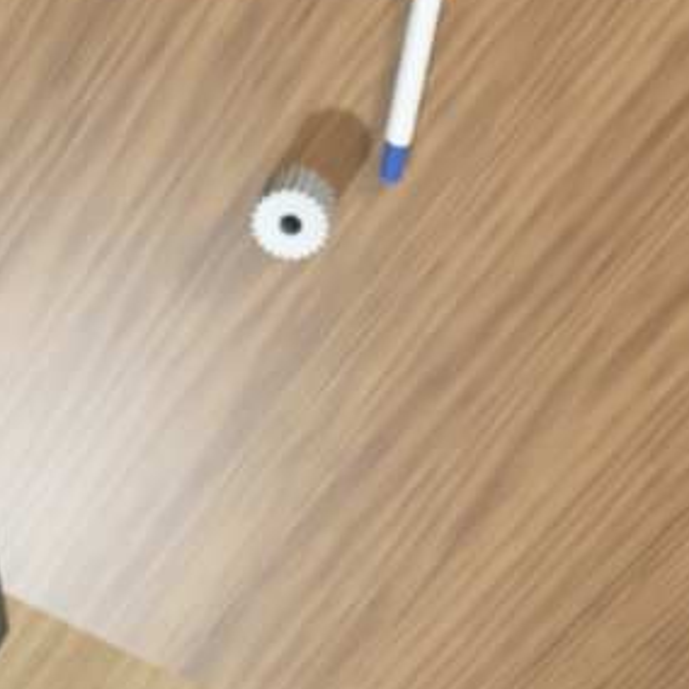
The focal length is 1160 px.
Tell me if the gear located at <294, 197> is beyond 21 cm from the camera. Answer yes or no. Yes
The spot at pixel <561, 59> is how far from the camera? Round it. Approximately 36 cm
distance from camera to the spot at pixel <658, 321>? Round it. Approximately 40 cm
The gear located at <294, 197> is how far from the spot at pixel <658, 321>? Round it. Approximately 14 cm
